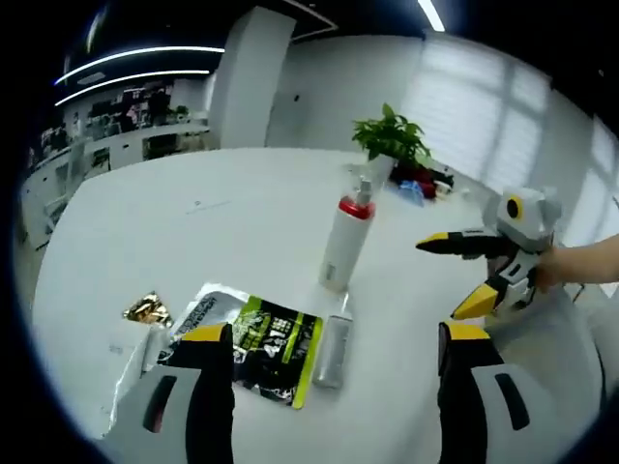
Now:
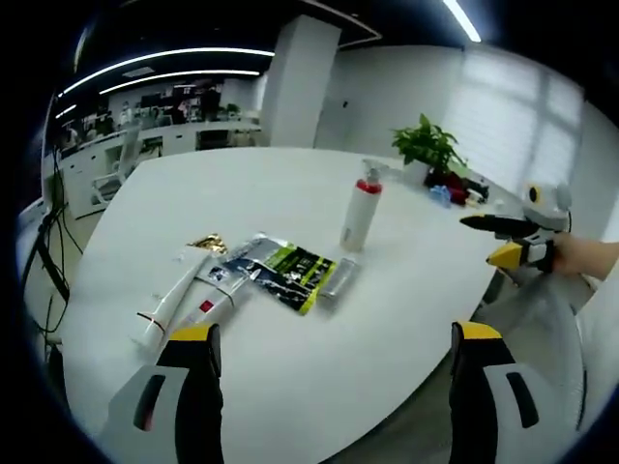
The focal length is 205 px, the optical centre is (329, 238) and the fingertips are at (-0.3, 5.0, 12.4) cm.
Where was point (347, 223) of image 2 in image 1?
[330, 258]
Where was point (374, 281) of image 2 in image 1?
[373, 333]
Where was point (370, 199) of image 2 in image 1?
[360, 226]
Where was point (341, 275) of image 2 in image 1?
[332, 340]
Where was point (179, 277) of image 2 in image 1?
[118, 378]
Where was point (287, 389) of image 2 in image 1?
out of view
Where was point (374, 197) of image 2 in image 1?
[365, 223]
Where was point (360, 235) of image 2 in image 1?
[346, 271]
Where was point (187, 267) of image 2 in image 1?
[127, 359]
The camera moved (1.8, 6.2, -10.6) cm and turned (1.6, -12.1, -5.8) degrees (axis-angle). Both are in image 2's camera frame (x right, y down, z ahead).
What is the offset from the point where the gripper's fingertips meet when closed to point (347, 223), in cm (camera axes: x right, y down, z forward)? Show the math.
In image 1: (330, 258)
Lens distortion: small
Without the rotation = (330, 258) rotated by (-1.6, 12.1, 5.8) degrees = (372, 267)
Disparity in y = 267 − 223 = 44 px
Pixels from centre = 267 − 238 = 29 px
Depth = (focal length × move down − pixels from centre × move ahead) / disparity = (205 × 6.2 − 29 × (-10.6)) / 44 = (1271 − (-307.4)) / 44 = 1578.4 / 44 = 35.9 cm
Right of the camera = (x − centre x) × depth / focal length = (347 − 329) × 35.9 / 205 = 3.2 cm
Down from the camera = (y − centre y) × depth / focal length = (223 − 238) × 35.9 / 205 = -2.6 cm
Offset = (right, down, depth) − fingertips = (3.2, -2.6, 35.9) − (-0.3, 5.0, 12.4) = (3.5, -7.6, 23.5) cm
If I closed now, would that point be between the fingertips? no
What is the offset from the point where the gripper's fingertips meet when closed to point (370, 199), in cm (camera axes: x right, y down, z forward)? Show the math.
In image 1: (360, 226)
Lens distortion: small
Without the rotation = (360, 226) rotated by (-1.6, 12.1, 5.8) degrees = (407, 237)
Disparity in y = 237 − 199 = 38 px
Pixels from centre = 237 − 238 = -1 px
Depth = (focal length × move down − pixels from centre × move ahead) / disparity = (205 × 6.2 − (-1) × (-10.6)) / 38 = (1271 − 10.6) / 38 = 1260.4 / 38 = 33.2 cm
Right of the camera ≈ 6.8 cm
Down from the camera ≈ -6.4 cm
Offset = (right, down, depth) − fingertips = (6.8, -6.4, 33.2) − (-0.3, 5.0, 12.4) = (7.1, -11.4, 20.8) cm
If I closed now, would that point be between the fingertips? no
